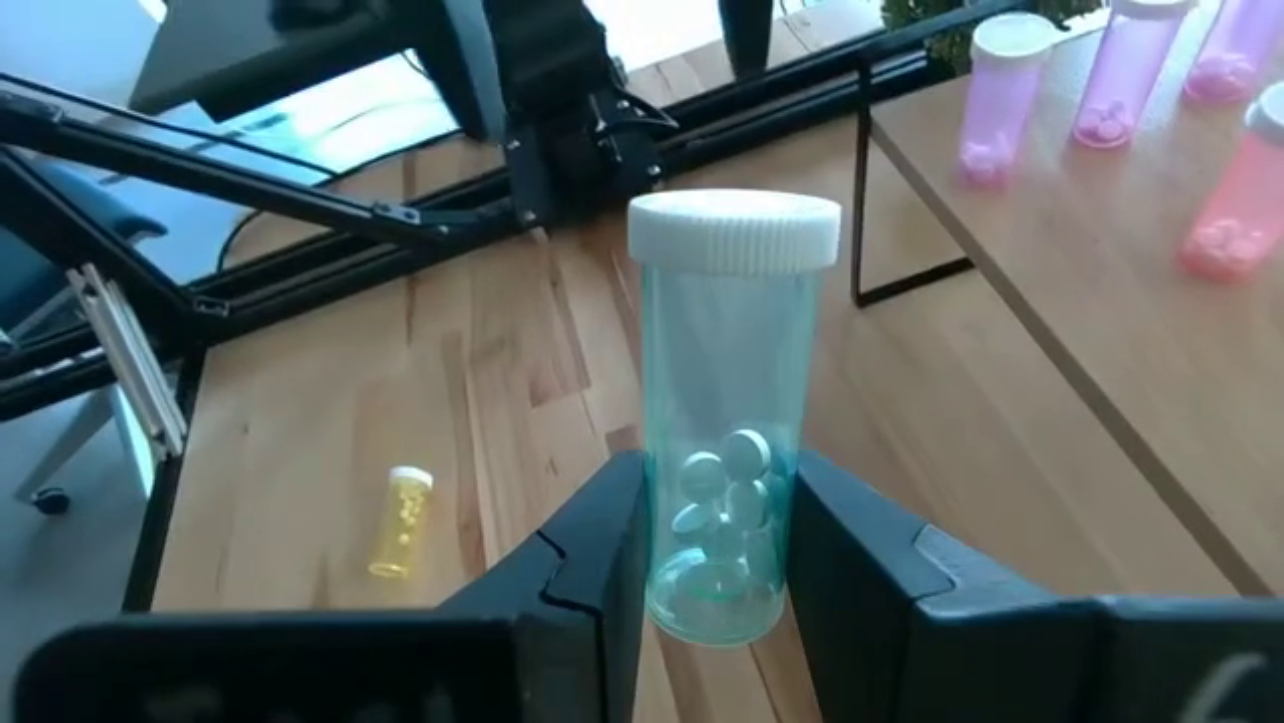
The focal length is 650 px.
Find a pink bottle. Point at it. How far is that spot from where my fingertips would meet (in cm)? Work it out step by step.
Where the fingertips would meet: at (717, 474), depth ≈ 10.9 cm
Pink bottle: at (1134, 33), depth ≈ 23.8 cm
Ahead = object depth - fingertip depth = 23.8 - 10.9 = 12.9 cm
Right of the fingertips ≈ 16.7 cm
Down from the fingertips ≈ -14.0 cm
Total distance = √(ahead² + right² + down²) = √(12.9² + 16.7² + (-14.0)²) = 25.3 cm
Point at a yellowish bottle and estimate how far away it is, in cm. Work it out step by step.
Pixel: (408, 495)
Opposite edges: (390, 578), (413, 468)
Apparent span = √((413 - 390)² + (578 - 468)²) = 112 px
Physical span ≈ 6.7 cm
Distance from the camera = focal length × physical span / apparent span = 650 × 6.7 / 112 = 38.9 cm
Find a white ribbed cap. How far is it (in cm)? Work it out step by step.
Pixel: (725, 231)
Opposite edges: (628, 231), (839, 231)
Apparent span = 839 - 628 = 211 px
Physical span ≈ 2.8 cm
Distance from the camera = focal length × physical span / apparent span = 650 × 2.8 / 211 = 8.6 cm
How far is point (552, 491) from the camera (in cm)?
40.3
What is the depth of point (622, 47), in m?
0.696
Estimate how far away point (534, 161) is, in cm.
54.6
